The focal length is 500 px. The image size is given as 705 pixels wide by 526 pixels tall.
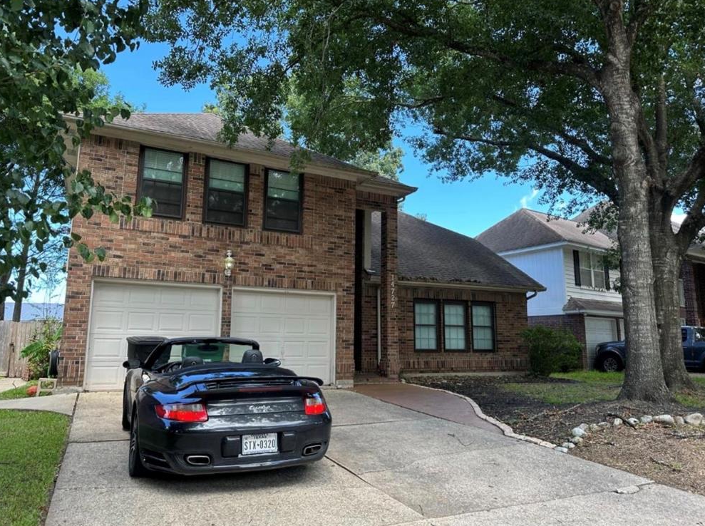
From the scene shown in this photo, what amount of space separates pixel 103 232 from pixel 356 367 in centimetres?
739

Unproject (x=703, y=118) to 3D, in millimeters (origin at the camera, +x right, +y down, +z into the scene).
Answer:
(8727, -3583, 12376)

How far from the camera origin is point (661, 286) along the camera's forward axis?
1133 cm

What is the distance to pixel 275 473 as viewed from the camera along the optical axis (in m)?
5.06

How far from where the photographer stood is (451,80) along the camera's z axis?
455 inches

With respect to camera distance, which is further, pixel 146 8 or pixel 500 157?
pixel 500 157

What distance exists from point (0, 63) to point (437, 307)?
14.2m

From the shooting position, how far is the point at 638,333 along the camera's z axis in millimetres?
7850

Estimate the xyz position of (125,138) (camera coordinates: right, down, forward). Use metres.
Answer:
(-4.70, -2.58, 10.42)

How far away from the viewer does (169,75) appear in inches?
389

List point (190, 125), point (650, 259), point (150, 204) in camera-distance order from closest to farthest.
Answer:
point (150, 204) → point (650, 259) → point (190, 125)

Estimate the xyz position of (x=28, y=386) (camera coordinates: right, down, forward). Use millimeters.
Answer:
(-6997, 2670, 10850)

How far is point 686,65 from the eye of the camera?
459 inches

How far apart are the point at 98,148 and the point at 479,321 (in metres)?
12.2

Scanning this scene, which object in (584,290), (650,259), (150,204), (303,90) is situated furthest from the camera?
(584,290)

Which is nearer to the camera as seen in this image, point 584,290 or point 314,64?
point 314,64

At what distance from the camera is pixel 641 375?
305 inches

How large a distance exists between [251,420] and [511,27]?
9.13m

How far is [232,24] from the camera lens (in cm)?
970

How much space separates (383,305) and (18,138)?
1072cm

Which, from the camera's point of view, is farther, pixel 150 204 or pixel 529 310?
pixel 529 310

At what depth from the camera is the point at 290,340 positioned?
11598 mm

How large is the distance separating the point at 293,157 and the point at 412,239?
9059mm
